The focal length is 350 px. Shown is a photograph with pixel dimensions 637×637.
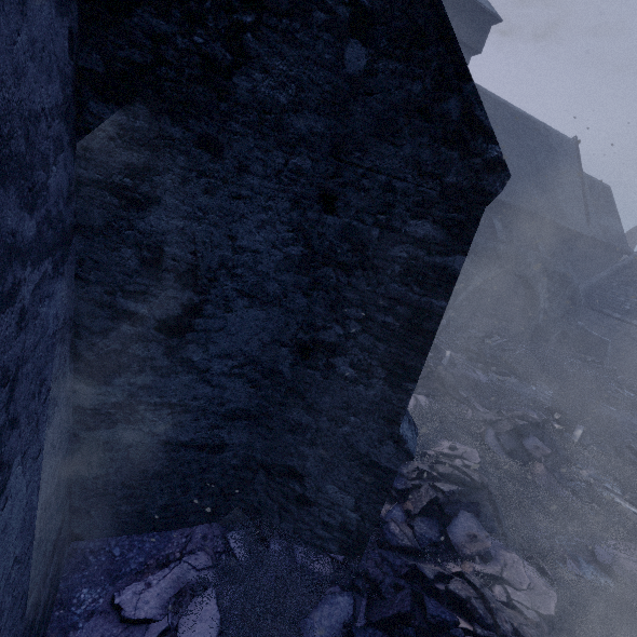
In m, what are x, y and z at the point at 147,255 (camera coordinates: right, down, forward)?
(-1.48, -0.54, 3.00)

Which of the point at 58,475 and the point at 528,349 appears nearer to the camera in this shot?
the point at 58,475

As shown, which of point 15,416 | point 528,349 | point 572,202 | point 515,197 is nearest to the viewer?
point 15,416

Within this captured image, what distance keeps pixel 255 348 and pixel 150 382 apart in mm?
1095

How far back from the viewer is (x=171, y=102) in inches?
104

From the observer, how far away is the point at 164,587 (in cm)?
369

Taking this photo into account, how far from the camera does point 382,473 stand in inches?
150

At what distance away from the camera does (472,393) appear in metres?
10.6

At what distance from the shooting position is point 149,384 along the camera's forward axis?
3490 mm

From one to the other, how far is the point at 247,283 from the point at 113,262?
45.0 inches

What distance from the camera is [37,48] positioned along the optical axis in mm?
1714

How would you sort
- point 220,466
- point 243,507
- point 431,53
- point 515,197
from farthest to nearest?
point 515,197 > point 243,507 > point 220,466 > point 431,53

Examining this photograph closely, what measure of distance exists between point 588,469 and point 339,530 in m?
7.87

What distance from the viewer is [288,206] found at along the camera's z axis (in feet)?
10.6

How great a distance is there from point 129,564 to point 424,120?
5.49 metres

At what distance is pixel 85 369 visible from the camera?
322cm

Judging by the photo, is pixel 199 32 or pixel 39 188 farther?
pixel 199 32

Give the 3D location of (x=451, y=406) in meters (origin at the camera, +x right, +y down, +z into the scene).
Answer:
(3.55, 2.36, 9.14)

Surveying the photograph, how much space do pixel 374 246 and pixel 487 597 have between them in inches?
167

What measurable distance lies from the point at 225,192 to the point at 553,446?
977 centimetres

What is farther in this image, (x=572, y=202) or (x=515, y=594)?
(x=572, y=202)

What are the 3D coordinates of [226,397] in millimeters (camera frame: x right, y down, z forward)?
(-1036, 894, 3854)

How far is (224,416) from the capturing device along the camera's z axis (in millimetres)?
3943
